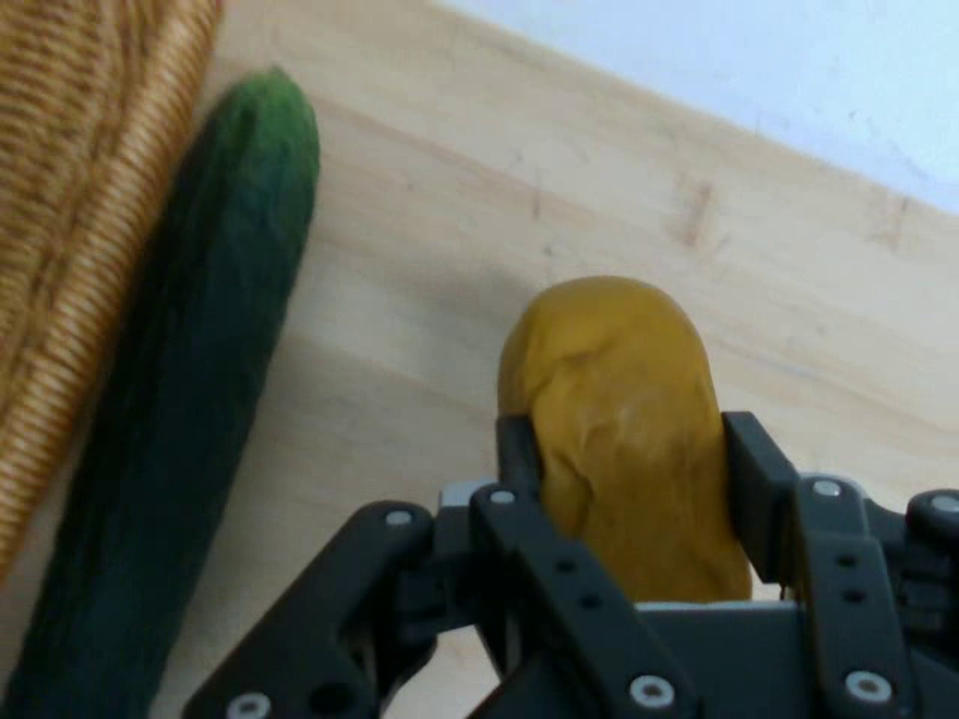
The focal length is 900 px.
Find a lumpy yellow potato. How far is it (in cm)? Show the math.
Position in the image: (630, 435)
Opposite edges: (543, 460), (723, 427)
Apparent size = √((723 − 543)² + (460 − 427)²) = 183 px
Physical size ≈ 3.8 cm
Distance from the camera = focal length × physical size / apparent size = 900 × 3.8 / 183 = 18.7 cm
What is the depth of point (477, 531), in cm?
14.2
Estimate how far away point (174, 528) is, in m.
0.234
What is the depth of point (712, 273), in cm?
29.0
